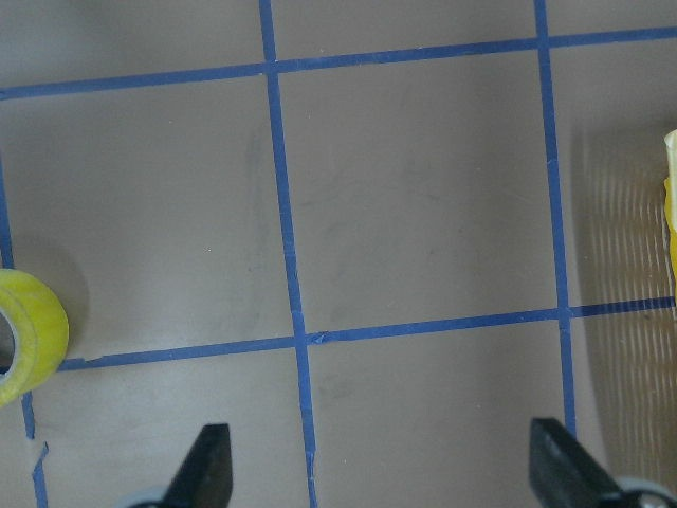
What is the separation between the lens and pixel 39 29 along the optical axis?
16.13 inches

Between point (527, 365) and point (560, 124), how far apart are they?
0.217 metres

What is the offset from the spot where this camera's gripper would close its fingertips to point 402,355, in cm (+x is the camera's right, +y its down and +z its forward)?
(4.1, 3.4, 27.9)

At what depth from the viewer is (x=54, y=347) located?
0.403 m

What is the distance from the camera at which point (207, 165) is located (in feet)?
1.385

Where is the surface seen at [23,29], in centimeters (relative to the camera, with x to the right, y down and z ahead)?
(-27.1, -18.7, 40.9)

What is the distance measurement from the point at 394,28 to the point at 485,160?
13.8 centimetres

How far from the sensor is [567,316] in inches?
17.37

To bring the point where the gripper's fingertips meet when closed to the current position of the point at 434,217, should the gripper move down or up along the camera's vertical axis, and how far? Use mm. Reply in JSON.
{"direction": "up", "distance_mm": 89}

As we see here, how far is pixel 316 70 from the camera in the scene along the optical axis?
16.53 inches

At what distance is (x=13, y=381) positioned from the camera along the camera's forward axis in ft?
1.238

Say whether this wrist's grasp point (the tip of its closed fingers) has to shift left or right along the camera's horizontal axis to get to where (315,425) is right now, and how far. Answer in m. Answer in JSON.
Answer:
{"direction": "left", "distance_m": 0.037}

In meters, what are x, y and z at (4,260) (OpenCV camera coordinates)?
(-0.295, 0.009, 0.422)

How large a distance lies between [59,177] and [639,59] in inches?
20.28

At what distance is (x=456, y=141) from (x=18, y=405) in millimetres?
452

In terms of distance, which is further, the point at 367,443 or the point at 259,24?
the point at 367,443

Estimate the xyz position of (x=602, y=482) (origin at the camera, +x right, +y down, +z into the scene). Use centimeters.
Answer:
(5.9, 5.3, 11.1)

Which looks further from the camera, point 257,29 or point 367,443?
point 367,443

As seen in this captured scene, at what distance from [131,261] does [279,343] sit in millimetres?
147

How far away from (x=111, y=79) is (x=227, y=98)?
0.099 metres

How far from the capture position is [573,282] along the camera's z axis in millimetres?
439

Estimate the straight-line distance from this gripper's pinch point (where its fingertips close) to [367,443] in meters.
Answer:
0.306

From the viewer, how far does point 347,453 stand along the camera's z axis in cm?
44.3

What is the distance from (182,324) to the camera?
16.96 inches
